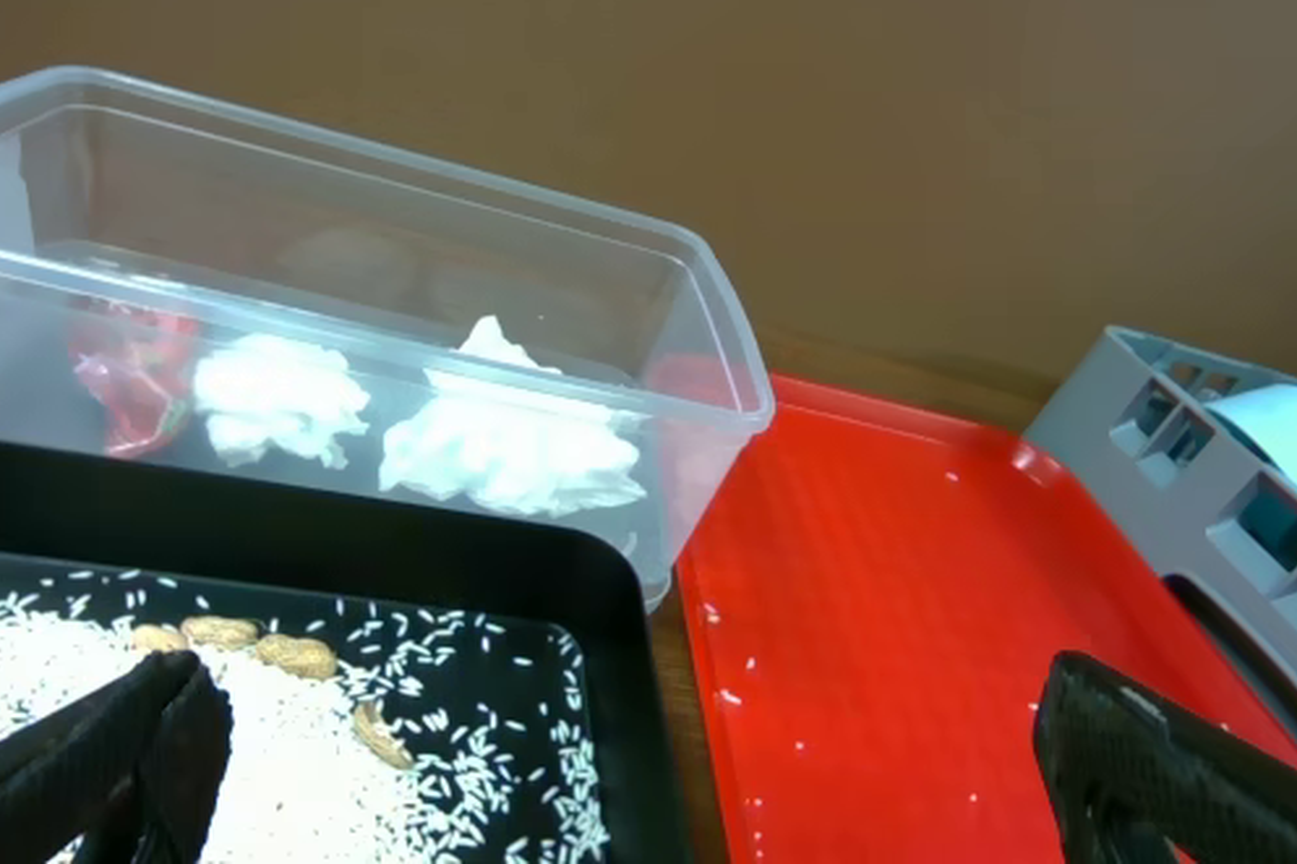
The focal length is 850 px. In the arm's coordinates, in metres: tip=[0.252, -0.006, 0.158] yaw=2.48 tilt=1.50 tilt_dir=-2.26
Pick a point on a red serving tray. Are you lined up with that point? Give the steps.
Red serving tray: pixel (906, 559)
Going straight down, the gripper lands: below the image
Gap right in the image ≈ 0.204 m
Gap up in the image ≈ 0.269 m
Image right, in the arm's axes = (cos(yaw), sin(yaw)) = (cos(2.48), sin(2.48)) = (-0.789, 0.614)
Image up, in the arm's axes = (-sin(yaw), cos(yaw)) = (-0.614, -0.789)
Move = gap right × image right + gap up × image up = 0.204 × (-0.789, 0.614) + 0.269 × (-0.614, -0.789) = (-0.326, -0.087) m
Target = tip + move = (0.252, -0.006) + (-0.326, -0.087) = (-0.074, -0.093) m
Distance to move = √((-0.326)² + (-0.087)²) = 0.337 m
Lined up (within 0.02 m)? 0.337 ≥ 0.02, so no
